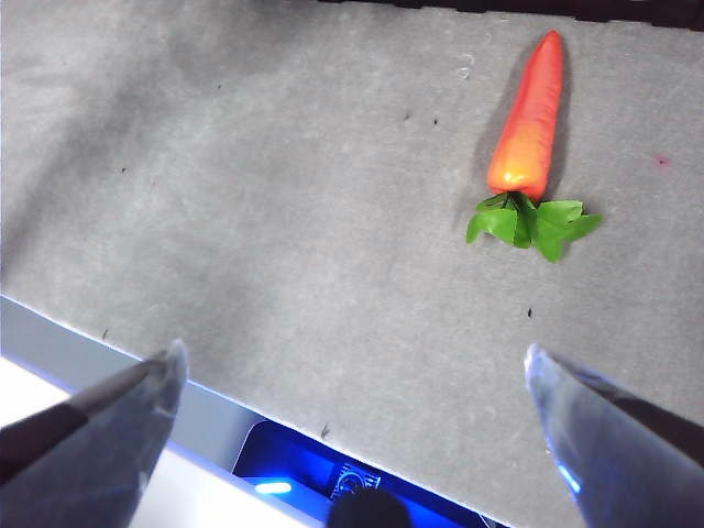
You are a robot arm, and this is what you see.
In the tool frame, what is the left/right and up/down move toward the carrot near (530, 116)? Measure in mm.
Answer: 116 mm right, then 43 mm up.
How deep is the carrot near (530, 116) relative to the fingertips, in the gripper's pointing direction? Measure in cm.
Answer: Around 23.7 cm.
